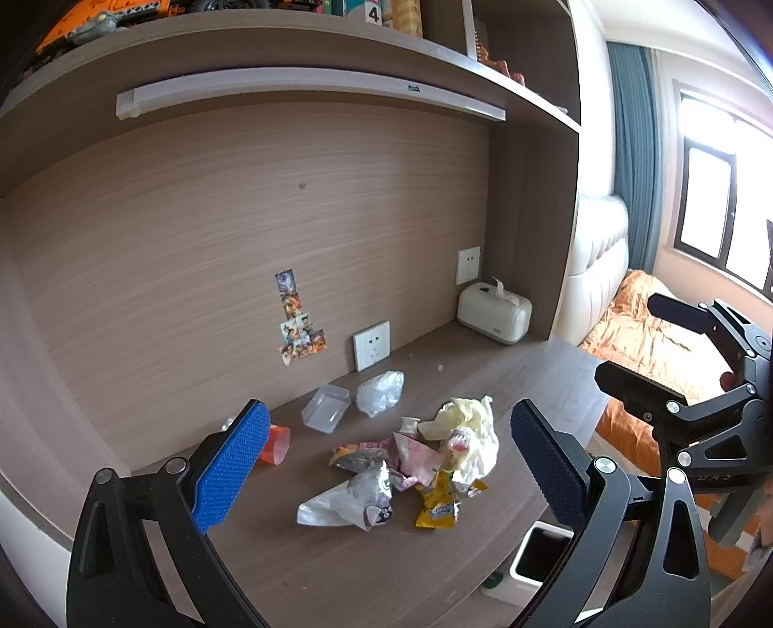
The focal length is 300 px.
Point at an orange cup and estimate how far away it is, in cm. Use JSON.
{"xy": [276, 444], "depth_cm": 39.3}
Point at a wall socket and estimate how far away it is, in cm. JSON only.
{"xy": [467, 265], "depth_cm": 70.8}
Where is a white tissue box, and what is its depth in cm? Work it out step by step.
Pixel: (493, 314)
Opposite edges: (482, 334), (505, 289)
Size in the image = sqrt((505 - 482)^2 + (334 - 289)^2) = 51 px
Physical size: about 11.8 cm
Depth = focal length * physical size / size in the image = 300 * 11.8 / 51 = 69.4 cm
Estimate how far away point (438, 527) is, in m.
0.312
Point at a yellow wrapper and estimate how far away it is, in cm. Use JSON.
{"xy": [437, 510], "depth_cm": 32.5}
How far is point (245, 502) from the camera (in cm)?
34.0
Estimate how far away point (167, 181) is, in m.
0.265
